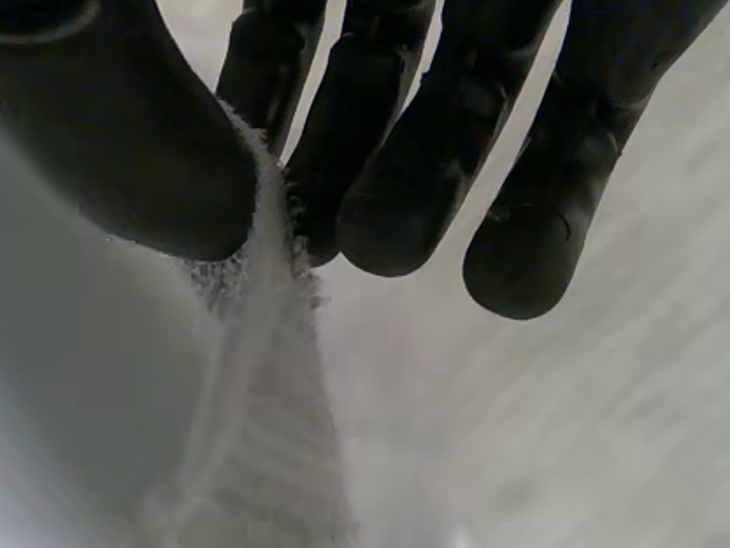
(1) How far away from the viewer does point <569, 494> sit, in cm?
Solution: I'd estimate 54.8 centimeters.
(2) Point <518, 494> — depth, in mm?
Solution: Roughly 564 millimeters.
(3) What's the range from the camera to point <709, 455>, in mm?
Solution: 511 millimeters.
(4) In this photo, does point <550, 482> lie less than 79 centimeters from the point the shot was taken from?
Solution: yes
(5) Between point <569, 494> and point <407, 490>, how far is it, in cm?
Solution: That's roughly 13.6 centimeters.
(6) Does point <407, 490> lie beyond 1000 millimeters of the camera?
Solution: no
